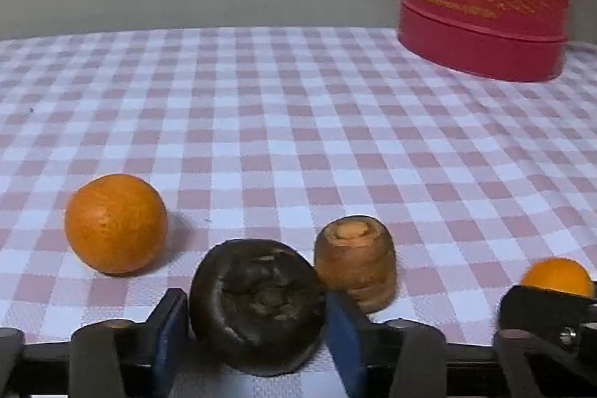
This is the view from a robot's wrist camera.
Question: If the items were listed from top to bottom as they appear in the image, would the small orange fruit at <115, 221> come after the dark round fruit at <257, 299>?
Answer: no

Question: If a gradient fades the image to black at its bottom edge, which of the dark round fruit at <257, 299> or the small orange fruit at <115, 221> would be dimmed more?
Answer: the dark round fruit

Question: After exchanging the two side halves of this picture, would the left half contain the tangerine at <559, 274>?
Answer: yes

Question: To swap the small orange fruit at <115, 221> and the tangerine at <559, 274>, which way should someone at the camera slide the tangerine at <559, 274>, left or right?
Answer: left

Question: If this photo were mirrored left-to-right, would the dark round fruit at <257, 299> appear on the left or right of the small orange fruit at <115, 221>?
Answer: left

